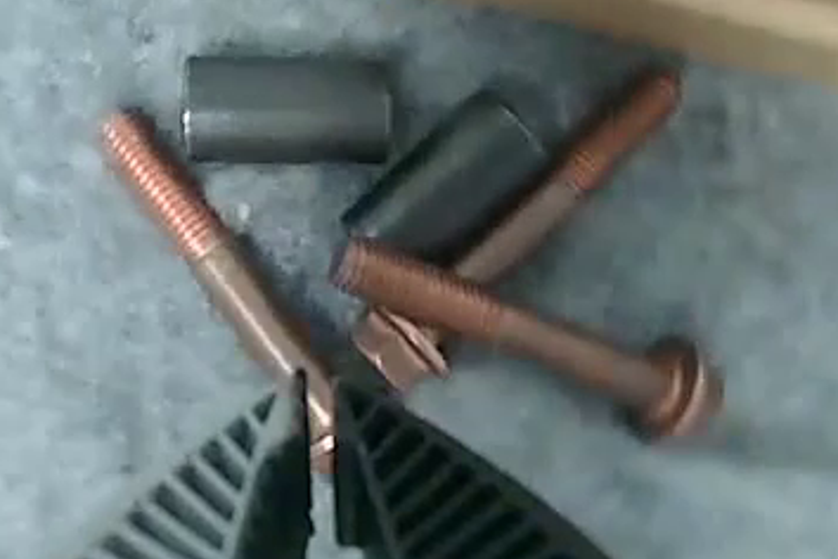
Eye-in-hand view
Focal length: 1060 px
the loose sleeve at (x=287, y=107) span across (mm)	18
the bare bolt at (x=519, y=328)–the crossed bolt at (x=602, y=143) distance (mm)	36
the loose sleeve at (x=287, y=107) max extent (mm)	35
the crossed bolt at (x=602, y=143) depth from viewpoint (mm)	185
